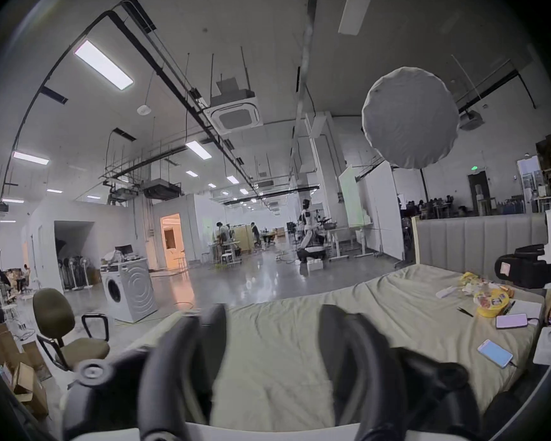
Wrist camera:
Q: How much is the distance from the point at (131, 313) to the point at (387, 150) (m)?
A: 3.35 m.
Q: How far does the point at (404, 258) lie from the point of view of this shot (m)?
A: 2.49 m.
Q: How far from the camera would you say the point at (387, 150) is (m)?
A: 1.22 m.
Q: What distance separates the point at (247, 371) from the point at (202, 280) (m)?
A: 4.31 m.
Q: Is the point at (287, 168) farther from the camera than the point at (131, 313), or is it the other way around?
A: The point at (287, 168).
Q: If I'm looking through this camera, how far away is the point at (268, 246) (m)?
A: 7.82 m.
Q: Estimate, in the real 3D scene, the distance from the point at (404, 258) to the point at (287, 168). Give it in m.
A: 7.03 m.
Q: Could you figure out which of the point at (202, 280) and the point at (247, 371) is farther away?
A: The point at (202, 280).
